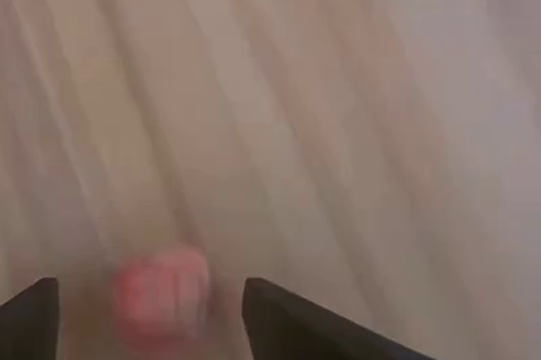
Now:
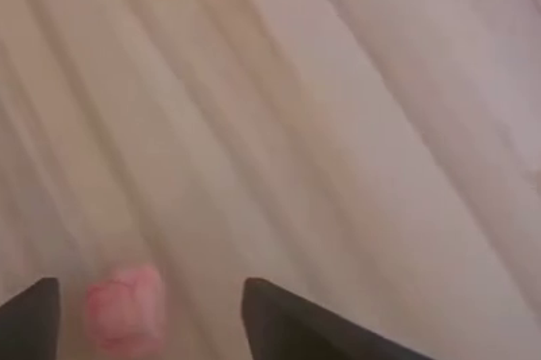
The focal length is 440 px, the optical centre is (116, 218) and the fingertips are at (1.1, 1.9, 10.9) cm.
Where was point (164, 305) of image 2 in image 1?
[207, 295]
